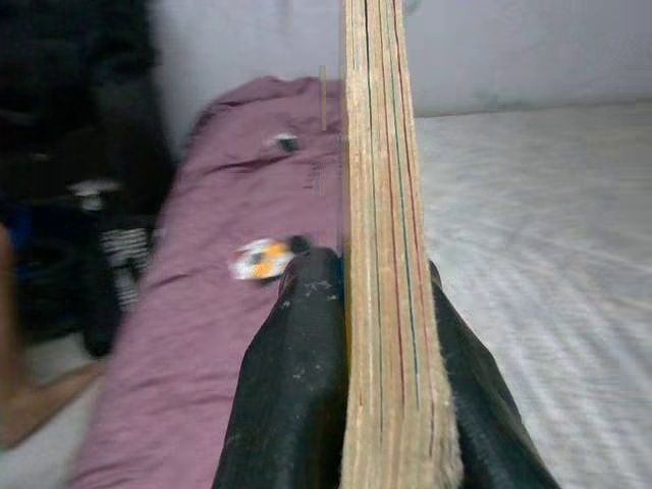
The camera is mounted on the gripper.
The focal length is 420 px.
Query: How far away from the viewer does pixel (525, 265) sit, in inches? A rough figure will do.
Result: 26 inches
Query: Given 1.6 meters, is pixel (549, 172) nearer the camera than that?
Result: Yes
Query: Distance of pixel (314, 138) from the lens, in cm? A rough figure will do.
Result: 101 centimeters
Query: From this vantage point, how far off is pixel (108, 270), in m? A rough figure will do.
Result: 0.99 meters
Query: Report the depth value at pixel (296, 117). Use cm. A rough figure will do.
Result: 105 centimeters
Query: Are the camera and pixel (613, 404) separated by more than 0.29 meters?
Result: Yes
